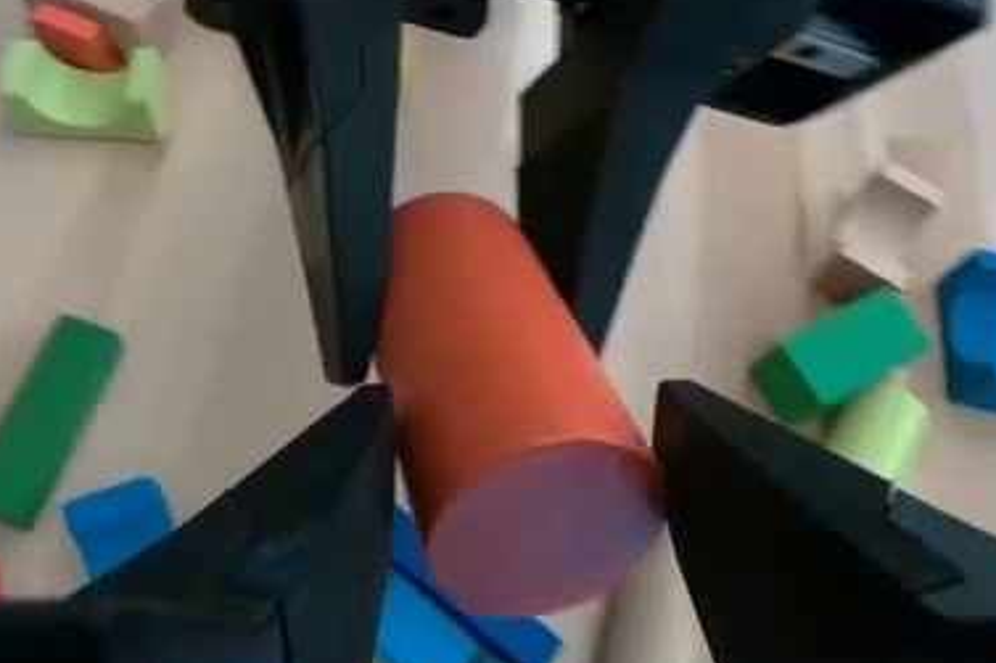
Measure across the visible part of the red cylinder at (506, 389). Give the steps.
True span ~ 6.3 cm
Edges: (453, 194), (567, 607)
Span in the image = sqrt((567 - 453)**2 + (607 - 194)**2) = 428 px
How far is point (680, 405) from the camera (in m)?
0.097
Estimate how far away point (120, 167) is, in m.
0.370
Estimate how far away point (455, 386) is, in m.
0.102
